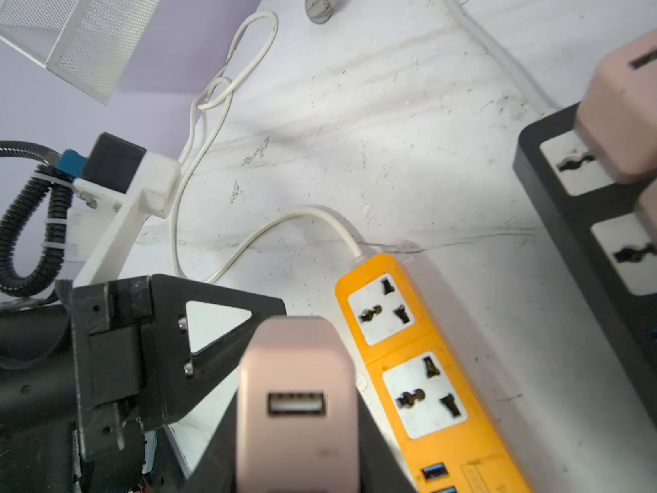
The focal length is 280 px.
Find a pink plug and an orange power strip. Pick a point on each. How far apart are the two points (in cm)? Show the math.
Pink plug: at (297, 406), depth ≈ 5.8 cm
Orange power strip: at (416, 375), depth ≈ 16.1 cm
Offset in the image plane ≈ 8.2 cm
Depth offset = 16.1 - 5.8 = 10.3 cm
Total distance = √(offset in the image plane² + depth offset²) = √(8.2² + 10.3²) = 13.2 cm
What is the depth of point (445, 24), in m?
0.25
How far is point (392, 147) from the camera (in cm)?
24.5
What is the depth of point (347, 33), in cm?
31.6
